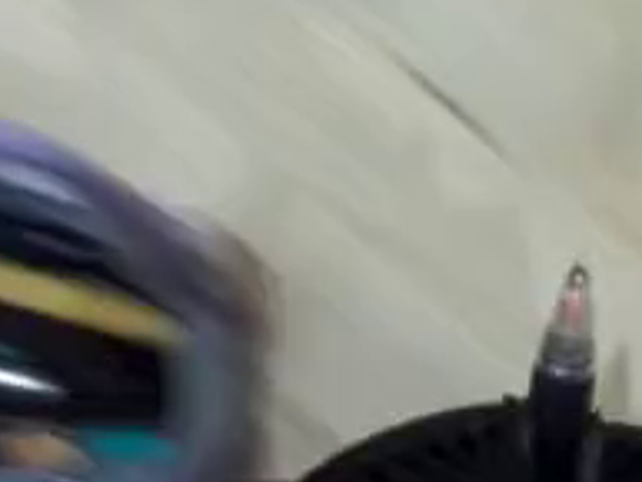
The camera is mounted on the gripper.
Seen from the camera, the surface at (563,28) lies at a depth of 34.3cm.
The surface at (377,287) has a depth from the camera of 34.1cm.
The estimated depth of the surface at (84,124) from the camera is 35.7cm.
The surface at (517,367) and the surface at (563,28) sit about 9.7cm from each other.
